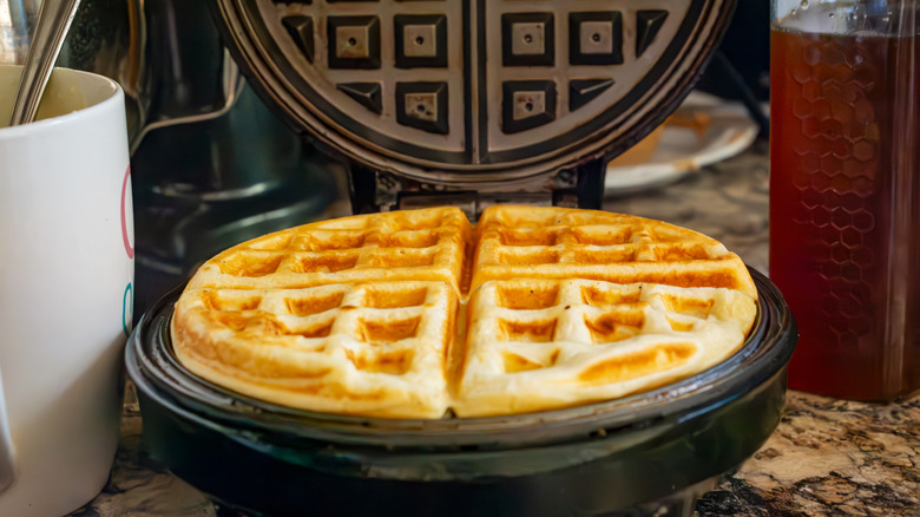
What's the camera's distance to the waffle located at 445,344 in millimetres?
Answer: approximately 458 millimeters
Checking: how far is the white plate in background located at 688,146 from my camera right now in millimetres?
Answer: approximately 694 millimeters
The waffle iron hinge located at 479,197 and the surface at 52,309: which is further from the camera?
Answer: the waffle iron hinge located at 479,197
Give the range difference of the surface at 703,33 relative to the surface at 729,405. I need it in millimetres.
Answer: approximately 124 millimeters
